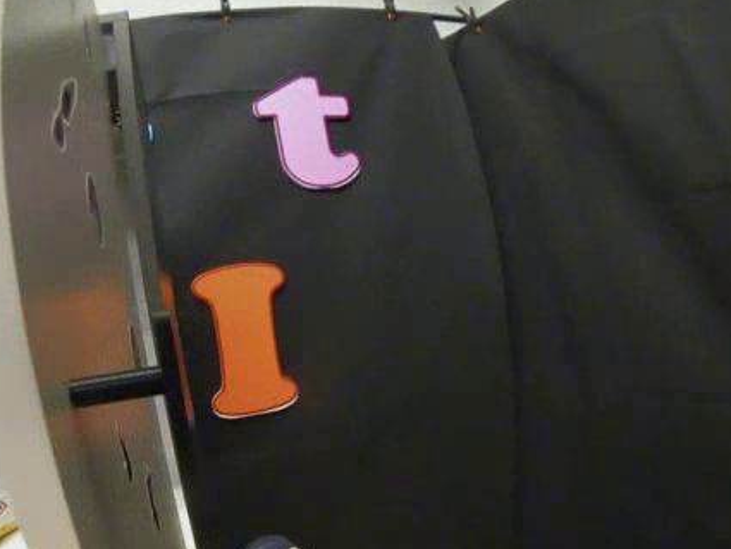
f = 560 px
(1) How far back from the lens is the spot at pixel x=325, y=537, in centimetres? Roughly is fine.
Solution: 97 centimetres
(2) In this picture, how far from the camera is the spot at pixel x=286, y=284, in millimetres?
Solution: 1012 millimetres
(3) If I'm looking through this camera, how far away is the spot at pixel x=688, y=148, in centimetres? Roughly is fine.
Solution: 84 centimetres
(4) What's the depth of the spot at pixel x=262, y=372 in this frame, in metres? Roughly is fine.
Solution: 0.97 metres
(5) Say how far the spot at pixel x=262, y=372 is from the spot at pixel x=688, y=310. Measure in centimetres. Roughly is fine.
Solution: 76 centimetres
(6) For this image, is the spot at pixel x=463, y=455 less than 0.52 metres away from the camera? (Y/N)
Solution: N
